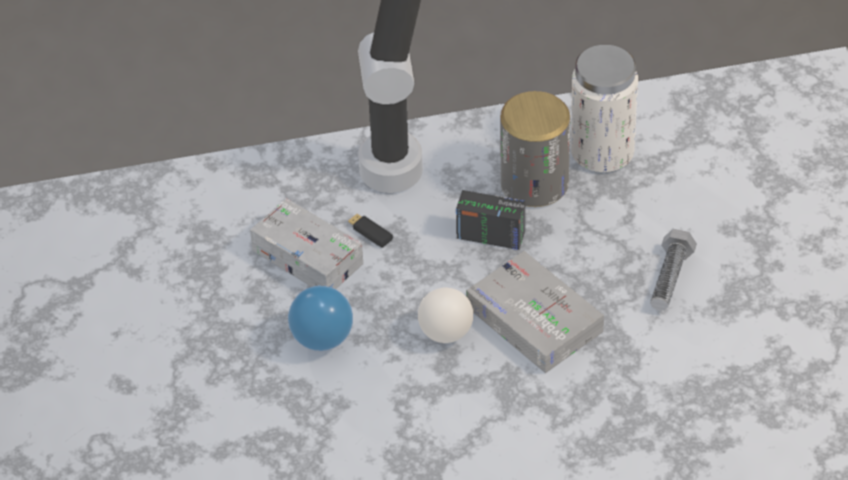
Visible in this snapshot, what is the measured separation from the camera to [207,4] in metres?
4.25

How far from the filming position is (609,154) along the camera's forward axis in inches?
109.60

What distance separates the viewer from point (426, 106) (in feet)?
13.37

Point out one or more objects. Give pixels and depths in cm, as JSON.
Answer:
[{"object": "can", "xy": [535, 148], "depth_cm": 270.6}, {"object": "jar", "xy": [604, 108], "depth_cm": 273.1}]

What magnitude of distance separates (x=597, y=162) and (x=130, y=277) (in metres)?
0.52

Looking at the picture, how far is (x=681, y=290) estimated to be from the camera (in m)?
2.69

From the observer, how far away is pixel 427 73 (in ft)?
13.54

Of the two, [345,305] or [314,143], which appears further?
[314,143]

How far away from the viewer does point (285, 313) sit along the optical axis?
2.69 meters

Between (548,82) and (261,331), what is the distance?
151.8 cm

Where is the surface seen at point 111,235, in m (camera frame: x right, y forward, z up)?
(-0.335, 2.768, 0.005)

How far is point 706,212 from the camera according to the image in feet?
9.08

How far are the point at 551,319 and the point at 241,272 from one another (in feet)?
1.11

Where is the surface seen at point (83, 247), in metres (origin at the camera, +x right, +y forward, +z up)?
(-0.364, 2.757, -0.008)

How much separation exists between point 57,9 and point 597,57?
171.3 centimetres

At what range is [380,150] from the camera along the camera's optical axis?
276.9cm

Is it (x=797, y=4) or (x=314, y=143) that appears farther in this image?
(x=797, y=4)

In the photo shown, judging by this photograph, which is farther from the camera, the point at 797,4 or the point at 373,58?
the point at 797,4
